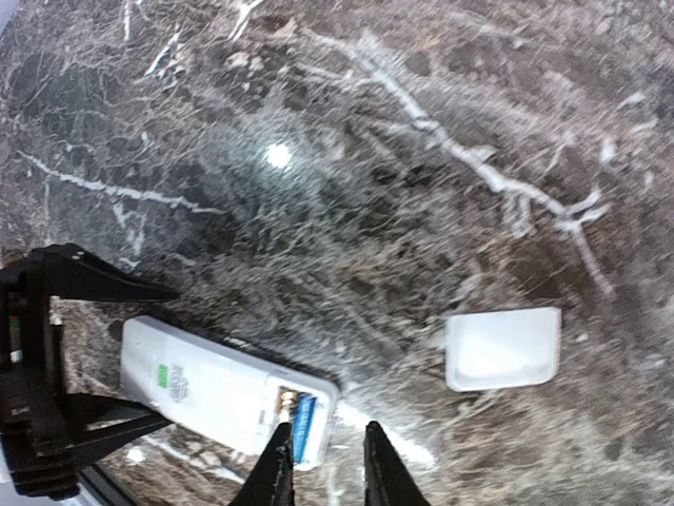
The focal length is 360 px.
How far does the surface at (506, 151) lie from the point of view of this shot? 0.163 meters
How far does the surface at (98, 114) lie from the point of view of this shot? 0.232 meters
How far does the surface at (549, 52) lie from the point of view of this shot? 0.155 meters
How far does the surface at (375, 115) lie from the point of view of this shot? 0.179 meters
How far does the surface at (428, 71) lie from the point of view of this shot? 0.172 meters
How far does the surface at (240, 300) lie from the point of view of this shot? 0.197 meters
